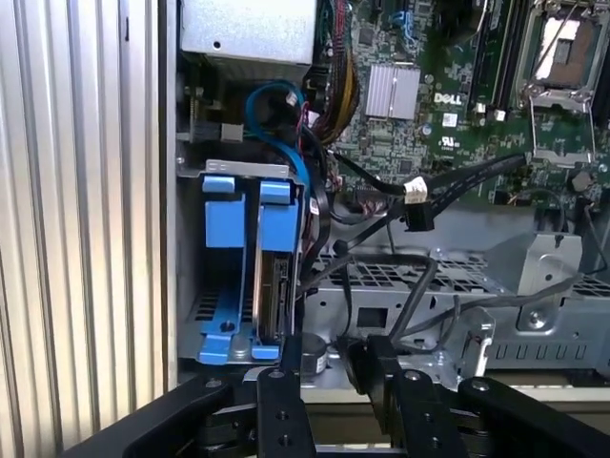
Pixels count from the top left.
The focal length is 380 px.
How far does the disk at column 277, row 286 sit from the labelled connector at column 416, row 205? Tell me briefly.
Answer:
Around 3.7 inches.
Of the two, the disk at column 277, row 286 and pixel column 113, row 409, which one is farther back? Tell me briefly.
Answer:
Pixel column 113, row 409.
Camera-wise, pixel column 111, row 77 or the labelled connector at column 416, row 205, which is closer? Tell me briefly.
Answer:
It's the labelled connector at column 416, row 205.
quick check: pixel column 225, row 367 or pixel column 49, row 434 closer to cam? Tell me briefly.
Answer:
That's pixel column 225, row 367.
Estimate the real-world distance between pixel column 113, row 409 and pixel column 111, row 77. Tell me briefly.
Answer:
I get 13.3 inches.
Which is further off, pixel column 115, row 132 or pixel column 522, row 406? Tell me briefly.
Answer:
Probably pixel column 115, row 132.
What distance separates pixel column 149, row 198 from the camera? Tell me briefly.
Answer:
14.0 inches, roughly.
